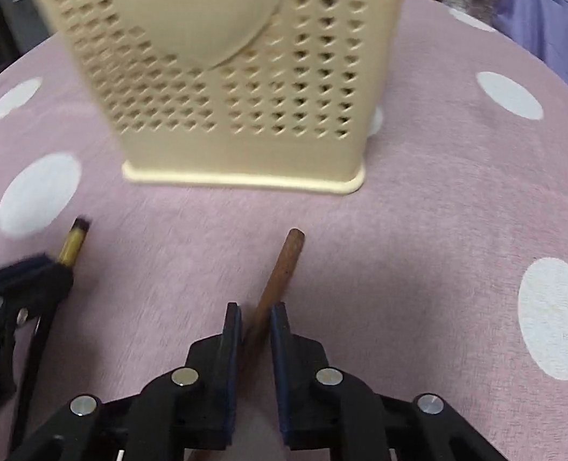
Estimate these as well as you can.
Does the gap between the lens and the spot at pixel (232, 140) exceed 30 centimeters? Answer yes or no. no
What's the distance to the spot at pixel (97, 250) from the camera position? 14.9 centimeters
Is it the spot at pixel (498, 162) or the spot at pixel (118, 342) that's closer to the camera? the spot at pixel (118, 342)
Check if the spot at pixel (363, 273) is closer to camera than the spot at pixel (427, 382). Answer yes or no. no
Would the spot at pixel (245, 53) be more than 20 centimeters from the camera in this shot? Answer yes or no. no
